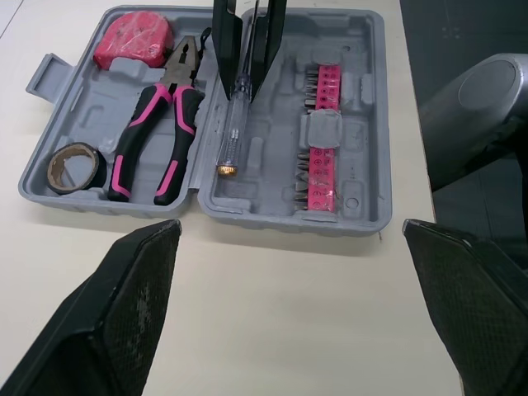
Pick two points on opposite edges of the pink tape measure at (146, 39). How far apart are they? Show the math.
Real span: about 6.0 cm
Edge pixels: (101, 41), (173, 38)
Span in the image = sqrt((173 - 101)^2 + (41 - 38)^2) = 72 px
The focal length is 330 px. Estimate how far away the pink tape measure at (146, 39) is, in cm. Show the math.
Distance = focal length * real span / span in the image = 330 * 6.0 / 72 = 27.5 cm
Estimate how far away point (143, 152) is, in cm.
23.7
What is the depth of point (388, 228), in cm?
20.9
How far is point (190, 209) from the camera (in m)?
0.223
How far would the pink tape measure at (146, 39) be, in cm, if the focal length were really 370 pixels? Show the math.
Distance = focal length * real span / span in the image = 370 * 6.0 / 72 = 30.8 cm
